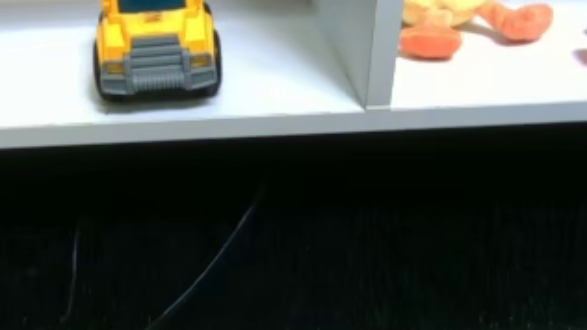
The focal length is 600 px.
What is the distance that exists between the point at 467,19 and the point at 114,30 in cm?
21.1

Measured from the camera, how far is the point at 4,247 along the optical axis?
344 mm

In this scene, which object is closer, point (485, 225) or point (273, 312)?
point (273, 312)

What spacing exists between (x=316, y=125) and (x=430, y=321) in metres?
0.114

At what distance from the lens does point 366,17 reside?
285mm

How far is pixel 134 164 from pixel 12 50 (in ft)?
0.382

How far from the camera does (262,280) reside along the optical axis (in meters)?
0.331

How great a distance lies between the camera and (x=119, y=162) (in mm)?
428

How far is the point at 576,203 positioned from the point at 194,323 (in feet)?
0.832

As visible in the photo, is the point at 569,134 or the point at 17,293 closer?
the point at 17,293

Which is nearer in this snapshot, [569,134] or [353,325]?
[353,325]

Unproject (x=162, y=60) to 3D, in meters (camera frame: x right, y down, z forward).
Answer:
(-0.060, -0.048, 0.272)

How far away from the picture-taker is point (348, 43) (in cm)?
32.6

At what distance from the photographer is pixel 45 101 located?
0.297 metres

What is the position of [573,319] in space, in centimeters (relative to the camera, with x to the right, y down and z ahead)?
(13.7, 7.7, 31.5)

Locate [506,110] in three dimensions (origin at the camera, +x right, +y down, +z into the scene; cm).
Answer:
(10.1, -2.6, 30.8)

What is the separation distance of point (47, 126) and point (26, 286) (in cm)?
9.9

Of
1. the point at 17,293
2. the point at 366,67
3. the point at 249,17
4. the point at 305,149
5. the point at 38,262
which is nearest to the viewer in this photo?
the point at 366,67

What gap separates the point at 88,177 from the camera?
411mm

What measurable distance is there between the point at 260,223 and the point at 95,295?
111 millimetres

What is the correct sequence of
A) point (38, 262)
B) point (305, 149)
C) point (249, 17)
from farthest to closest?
point (305, 149), point (249, 17), point (38, 262)

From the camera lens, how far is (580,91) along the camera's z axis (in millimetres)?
319

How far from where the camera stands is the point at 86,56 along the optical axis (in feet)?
1.145
